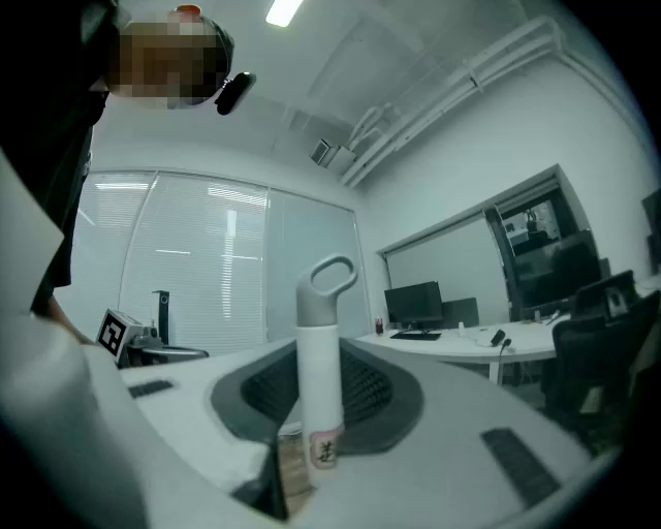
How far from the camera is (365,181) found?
2310mm

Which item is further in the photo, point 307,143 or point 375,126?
point 307,143

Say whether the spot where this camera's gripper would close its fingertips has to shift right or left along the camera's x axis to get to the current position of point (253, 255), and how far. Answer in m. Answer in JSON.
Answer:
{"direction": "left", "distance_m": 0.610}

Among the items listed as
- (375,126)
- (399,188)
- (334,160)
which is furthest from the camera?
(334,160)

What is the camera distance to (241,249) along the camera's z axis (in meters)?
1.22

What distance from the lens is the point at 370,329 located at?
168.3 centimetres

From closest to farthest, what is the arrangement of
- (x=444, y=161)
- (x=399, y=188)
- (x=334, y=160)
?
1. (x=444, y=161)
2. (x=399, y=188)
3. (x=334, y=160)

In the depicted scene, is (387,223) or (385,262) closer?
(387,223)

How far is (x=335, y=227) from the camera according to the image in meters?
1.82

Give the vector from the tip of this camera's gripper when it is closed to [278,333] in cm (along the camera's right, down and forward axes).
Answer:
(-38.4, 51.3, 108.5)

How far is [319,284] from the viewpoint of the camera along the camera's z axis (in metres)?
1.52

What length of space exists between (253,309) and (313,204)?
4.258 ft

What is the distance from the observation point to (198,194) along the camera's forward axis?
1116mm

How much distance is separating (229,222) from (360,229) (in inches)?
60.50

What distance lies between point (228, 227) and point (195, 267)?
0.43 meters

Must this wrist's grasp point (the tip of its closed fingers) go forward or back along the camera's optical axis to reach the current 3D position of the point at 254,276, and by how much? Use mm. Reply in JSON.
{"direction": "forward", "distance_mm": 1115}

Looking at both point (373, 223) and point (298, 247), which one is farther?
point (373, 223)

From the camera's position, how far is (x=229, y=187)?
1.28 metres

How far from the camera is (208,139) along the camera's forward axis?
1.25 metres

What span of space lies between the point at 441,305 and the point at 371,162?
5.918ft

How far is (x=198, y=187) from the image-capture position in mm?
1125

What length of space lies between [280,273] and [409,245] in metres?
1.51

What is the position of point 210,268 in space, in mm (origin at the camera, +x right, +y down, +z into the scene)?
(-904, 30, 1058)

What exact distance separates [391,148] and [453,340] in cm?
199.6

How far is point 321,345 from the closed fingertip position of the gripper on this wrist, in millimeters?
28

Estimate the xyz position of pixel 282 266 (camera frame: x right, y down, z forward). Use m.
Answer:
(-0.392, 0.017, 1.372)

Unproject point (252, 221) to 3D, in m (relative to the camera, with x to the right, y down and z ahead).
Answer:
(-0.673, -0.390, 1.329)
